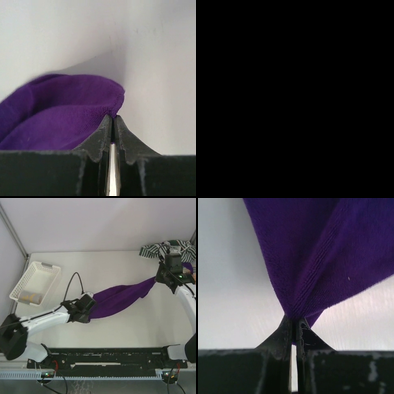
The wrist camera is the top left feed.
depth reading for the spot at (30, 50): 397 mm.
the purple towel at pixel (50, 114) distance from lens: 327 mm.
the spot at (192, 61) z-depth: 320 mm.
camera range to the spot at (148, 22): 338 mm.
the spot at (168, 23) distance from lens: 329 mm.
Euclidean distance the purple towel at pixel (50, 114) to the spot at (148, 22): 254 mm.
the spot at (23, 110) depth (from camera): 358 mm.
the spot at (146, 117) z-depth: 343 mm.
